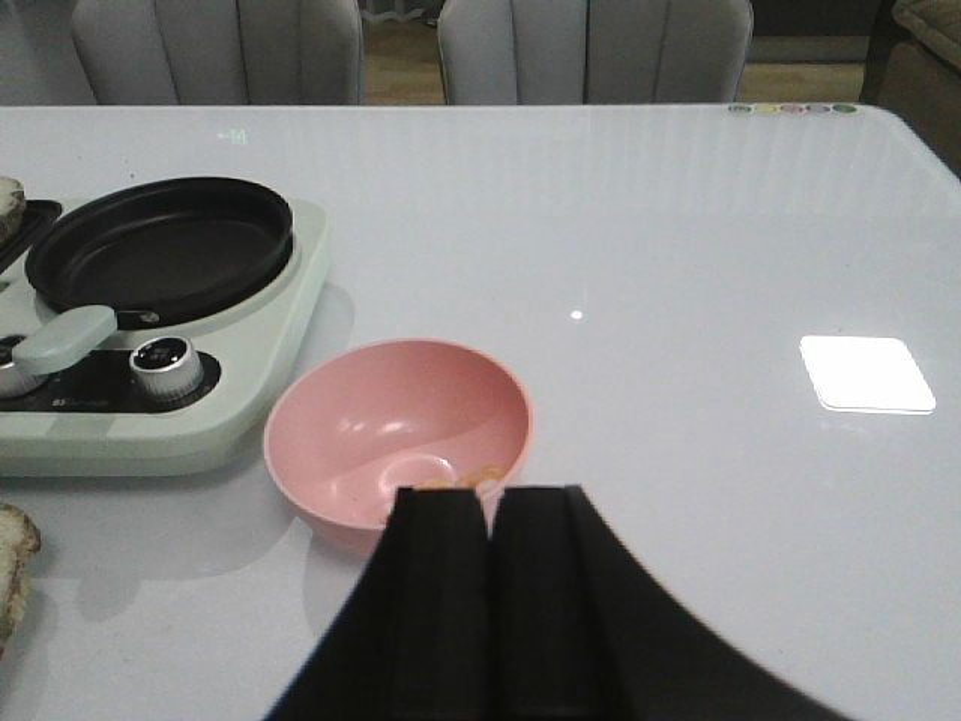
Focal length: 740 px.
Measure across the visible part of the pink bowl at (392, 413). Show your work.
Physical size: about 13.0 cm
Edge pixels: (274, 478), (526, 398)
Size in pixels = sqrt((526 - 274)^2 + (478 - 398)^2) = 264 px
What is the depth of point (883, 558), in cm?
36.8
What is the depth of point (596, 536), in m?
0.10
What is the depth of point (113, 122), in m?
0.86
